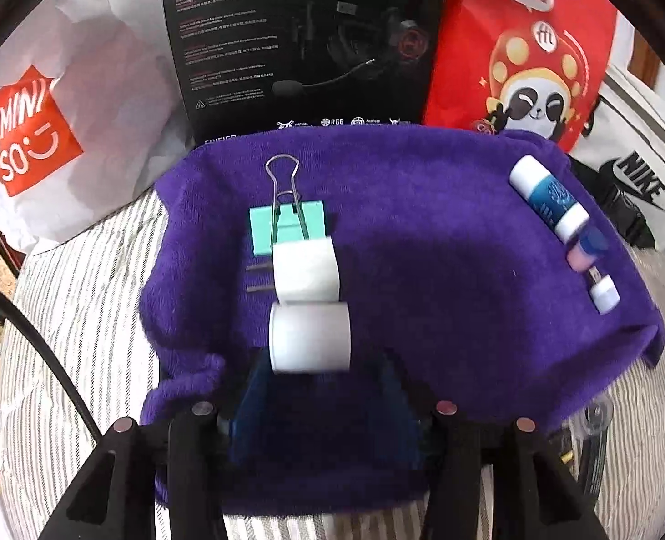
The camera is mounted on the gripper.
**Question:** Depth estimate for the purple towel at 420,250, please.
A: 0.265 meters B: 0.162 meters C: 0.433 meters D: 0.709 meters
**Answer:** B

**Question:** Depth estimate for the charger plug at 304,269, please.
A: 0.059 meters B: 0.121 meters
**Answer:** B

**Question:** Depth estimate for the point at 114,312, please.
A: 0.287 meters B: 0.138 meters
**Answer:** B

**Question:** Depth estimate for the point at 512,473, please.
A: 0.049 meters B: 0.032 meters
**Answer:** A

